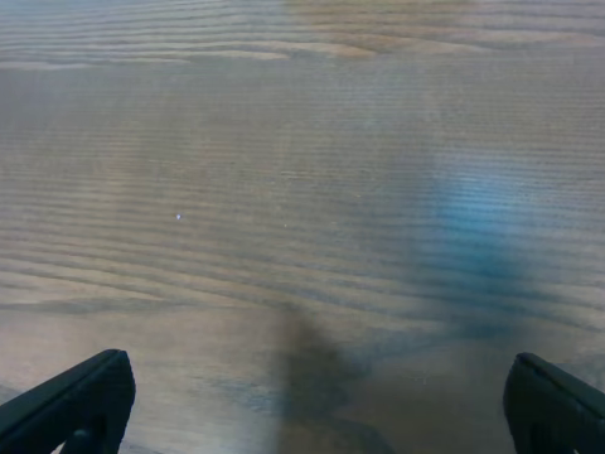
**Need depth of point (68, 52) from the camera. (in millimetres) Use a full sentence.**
The camera sees point (68, 52) at a depth of 339 millimetres.

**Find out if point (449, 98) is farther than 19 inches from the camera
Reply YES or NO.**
NO

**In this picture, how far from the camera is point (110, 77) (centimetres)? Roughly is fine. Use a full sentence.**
Point (110, 77) appears at a camera distance of 31 centimetres.

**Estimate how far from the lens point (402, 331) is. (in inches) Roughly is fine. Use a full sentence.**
Along the camera's viewing axis, point (402, 331) is 7 inches out.

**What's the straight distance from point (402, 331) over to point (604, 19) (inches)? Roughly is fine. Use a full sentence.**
The actual distance between point (402, 331) and point (604, 19) is close to 10 inches.

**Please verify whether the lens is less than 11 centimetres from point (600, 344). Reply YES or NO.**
NO

